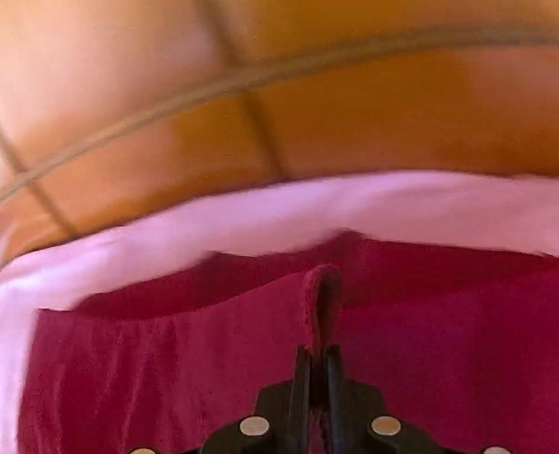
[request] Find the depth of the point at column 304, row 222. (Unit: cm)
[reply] 32.9
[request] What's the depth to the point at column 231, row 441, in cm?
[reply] 6.9
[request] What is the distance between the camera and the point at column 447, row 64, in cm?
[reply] 27.6
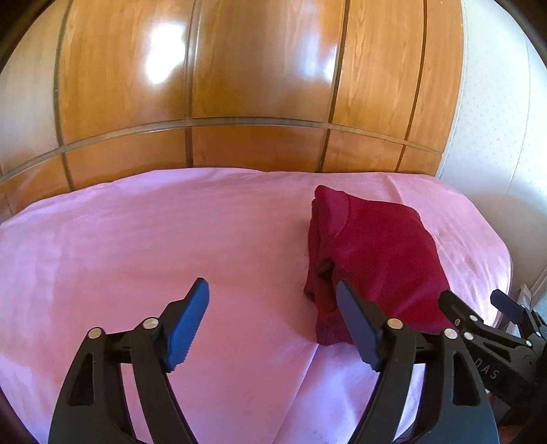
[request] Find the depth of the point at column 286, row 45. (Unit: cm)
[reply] 37.2
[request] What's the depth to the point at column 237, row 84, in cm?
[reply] 41.7
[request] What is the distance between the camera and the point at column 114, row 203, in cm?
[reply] 36.2
